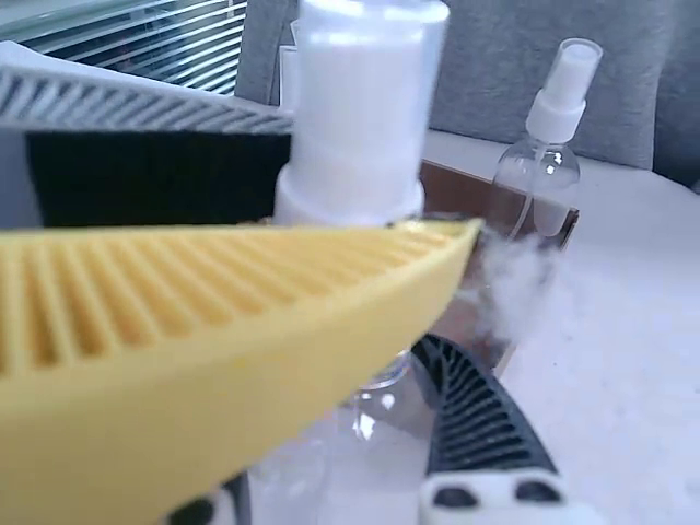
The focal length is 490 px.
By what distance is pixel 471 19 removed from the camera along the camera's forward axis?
40.8 centimetres

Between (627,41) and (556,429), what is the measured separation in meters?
0.288

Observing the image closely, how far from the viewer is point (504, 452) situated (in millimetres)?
85

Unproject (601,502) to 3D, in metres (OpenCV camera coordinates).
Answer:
(0.104, 0.103, 0.212)

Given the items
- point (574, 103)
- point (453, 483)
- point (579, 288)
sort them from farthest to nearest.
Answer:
point (579, 288)
point (574, 103)
point (453, 483)

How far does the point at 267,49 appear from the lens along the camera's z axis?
1.505ft

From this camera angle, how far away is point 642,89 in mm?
380

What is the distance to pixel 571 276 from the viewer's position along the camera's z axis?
0.330 meters

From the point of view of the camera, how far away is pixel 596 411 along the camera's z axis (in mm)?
248

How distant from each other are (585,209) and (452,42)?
181 mm

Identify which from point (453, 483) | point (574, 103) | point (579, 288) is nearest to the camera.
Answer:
point (453, 483)

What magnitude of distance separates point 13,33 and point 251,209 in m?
0.882

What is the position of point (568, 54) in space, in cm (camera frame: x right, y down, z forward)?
(9.1, -9.1, 21.5)

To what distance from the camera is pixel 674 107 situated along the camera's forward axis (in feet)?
1.228

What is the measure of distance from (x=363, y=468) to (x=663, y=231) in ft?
0.990

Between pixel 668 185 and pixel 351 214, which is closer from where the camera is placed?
pixel 351 214

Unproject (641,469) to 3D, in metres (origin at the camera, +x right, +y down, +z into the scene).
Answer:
(0.129, 0.094, 0.225)

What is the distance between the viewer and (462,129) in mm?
462

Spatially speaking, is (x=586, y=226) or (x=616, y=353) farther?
(x=586, y=226)

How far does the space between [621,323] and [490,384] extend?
9.37 inches

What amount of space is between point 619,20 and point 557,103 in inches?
7.47

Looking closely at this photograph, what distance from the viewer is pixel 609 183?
0.431 m
